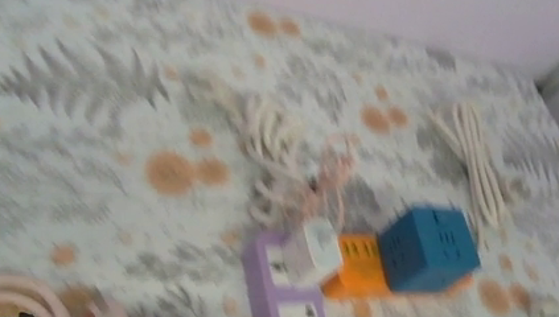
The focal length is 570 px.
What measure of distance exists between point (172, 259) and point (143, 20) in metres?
0.276

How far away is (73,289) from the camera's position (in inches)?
16.60

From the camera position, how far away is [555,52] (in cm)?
91.2

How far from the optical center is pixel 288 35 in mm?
708

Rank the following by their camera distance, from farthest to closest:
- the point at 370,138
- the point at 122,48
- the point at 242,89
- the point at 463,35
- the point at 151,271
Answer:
the point at 463,35, the point at 370,138, the point at 242,89, the point at 122,48, the point at 151,271

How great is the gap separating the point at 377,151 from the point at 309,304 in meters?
0.247

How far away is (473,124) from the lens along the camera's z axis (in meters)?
0.714

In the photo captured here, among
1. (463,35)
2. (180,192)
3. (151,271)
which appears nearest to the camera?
(151,271)

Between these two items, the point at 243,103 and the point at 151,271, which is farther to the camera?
the point at 243,103

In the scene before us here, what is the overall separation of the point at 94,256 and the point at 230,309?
4.51 inches

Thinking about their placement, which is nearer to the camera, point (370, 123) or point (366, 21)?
point (370, 123)

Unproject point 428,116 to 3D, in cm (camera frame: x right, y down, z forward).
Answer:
(19.5, -5.5, 74.0)

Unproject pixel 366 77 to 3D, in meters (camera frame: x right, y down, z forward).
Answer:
(0.113, -0.105, 0.730)

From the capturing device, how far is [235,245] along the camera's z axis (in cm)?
50.3

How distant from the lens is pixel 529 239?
0.686 metres

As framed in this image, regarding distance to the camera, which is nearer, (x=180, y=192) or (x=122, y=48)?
(x=180, y=192)

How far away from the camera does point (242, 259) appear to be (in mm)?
493

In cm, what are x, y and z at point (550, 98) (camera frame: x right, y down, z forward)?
(46.3, -10.3, 95.6)

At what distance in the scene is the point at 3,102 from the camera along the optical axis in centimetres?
48.2

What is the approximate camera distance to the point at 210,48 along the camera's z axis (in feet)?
2.078

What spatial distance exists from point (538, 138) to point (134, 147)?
60.5 centimetres

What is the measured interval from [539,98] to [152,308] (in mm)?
734

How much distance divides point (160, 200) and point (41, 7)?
23.4 centimetres
